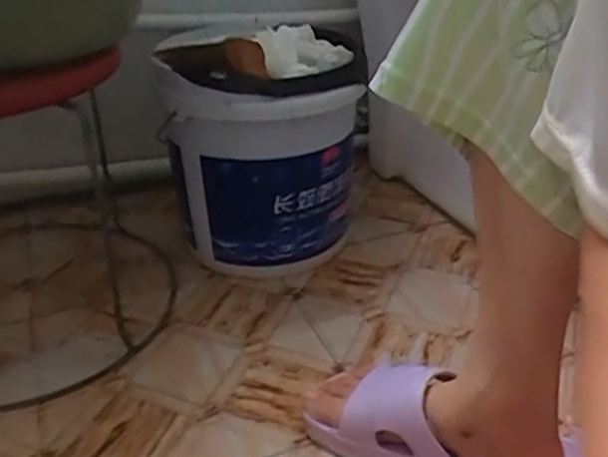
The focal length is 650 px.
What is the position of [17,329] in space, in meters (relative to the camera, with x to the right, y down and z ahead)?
(-0.326, 0.115, 0.734)

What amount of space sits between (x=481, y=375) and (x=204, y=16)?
1.974ft

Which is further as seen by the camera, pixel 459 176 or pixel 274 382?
pixel 459 176

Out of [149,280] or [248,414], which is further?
[149,280]

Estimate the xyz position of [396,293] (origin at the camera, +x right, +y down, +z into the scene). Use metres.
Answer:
(0.113, 0.080, 0.794)

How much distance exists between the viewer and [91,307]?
2.554 ft

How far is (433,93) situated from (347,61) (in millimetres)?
368

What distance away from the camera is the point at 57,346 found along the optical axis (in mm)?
707

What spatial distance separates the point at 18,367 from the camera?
0.670 meters

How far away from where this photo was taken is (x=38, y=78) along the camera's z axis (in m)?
0.535

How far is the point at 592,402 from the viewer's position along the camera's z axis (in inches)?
12.06

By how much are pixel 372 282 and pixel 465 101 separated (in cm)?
42.8

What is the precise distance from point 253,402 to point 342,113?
336 mm

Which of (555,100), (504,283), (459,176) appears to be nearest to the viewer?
(555,100)

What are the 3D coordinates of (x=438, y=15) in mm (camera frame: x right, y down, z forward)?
(83, -132, 400)

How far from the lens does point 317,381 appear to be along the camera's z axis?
65.9cm

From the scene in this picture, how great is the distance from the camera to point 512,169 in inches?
15.98

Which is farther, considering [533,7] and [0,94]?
[0,94]

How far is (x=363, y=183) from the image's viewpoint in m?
1.089

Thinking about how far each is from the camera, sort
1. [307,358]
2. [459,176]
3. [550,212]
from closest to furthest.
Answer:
1. [550,212]
2. [307,358]
3. [459,176]

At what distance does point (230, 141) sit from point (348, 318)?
245 millimetres

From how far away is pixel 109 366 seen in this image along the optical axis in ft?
2.246

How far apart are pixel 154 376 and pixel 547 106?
1.576ft
